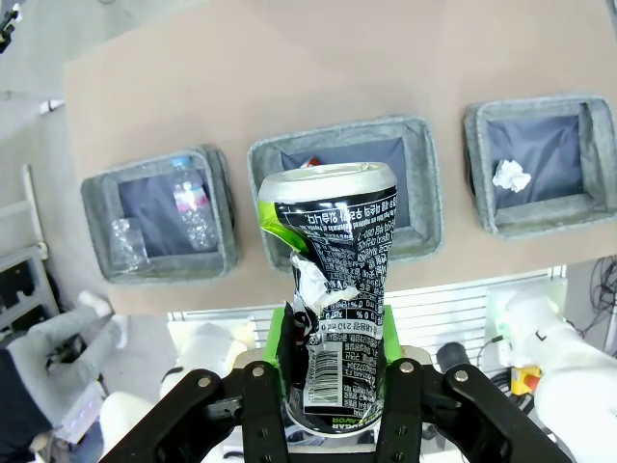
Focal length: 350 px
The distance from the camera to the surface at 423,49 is 0.516 m.
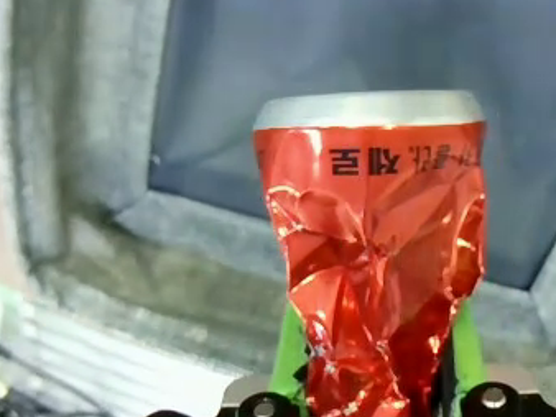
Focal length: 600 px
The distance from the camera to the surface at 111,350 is 0.607 m.
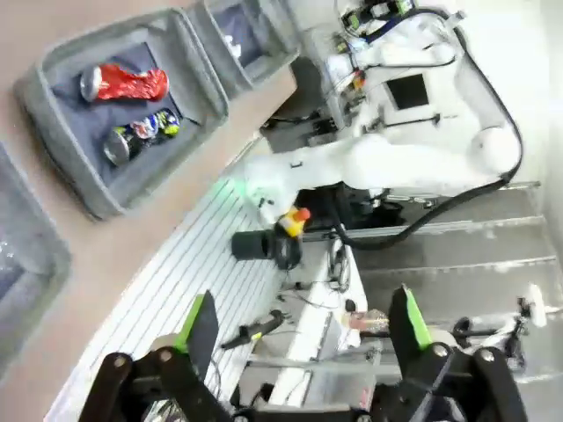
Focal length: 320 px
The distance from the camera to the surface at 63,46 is 0.249 m.
